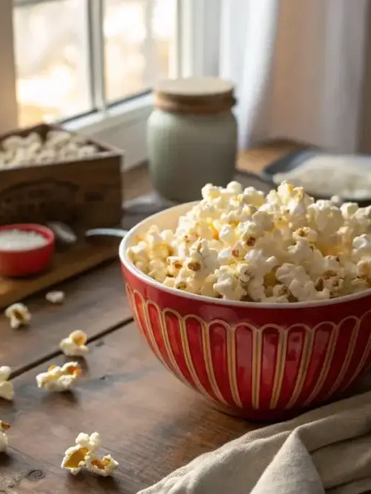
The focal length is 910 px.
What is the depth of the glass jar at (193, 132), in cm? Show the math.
Edges: (190, 77), (190, 201)
Real size ≈ 17.9 cm
Apparent size = 201 − 77 = 124 px
Distance = focal length × real size ÷ apparent size = 910 × 17.9 ÷ 124 = 131.4 cm
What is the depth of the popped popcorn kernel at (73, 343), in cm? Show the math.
Edges: (59, 347), (87, 347)
Real size ≈ 3.0 cm
Apparent size = 87 − 59 = 28 px
Distance = focal length × real size ÷ apparent size = 910 × 3.0 ÷ 28 = 97.5 cm
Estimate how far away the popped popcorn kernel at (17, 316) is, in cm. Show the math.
Edges: (13, 304), (23, 326)
Real size ≈ 2.8 cm
Apparent size = √((23 − 13)² + (326 − 304)²) = 24 px
Distance = focal length × real size ÷ apparent size = 910 × 2.8 ÷ 24 = 106.2 cm
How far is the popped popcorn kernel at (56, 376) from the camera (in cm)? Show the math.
Edges: (36, 380), (81, 371)
Real size ≈ 4.6 cm
Apparent size = √((81 − 36)² + (380 − 371)²) = 46 px
Distance = focal length × real size ÷ apparent size = 910 × 4.6 ÷ 46 = 91.0 cm
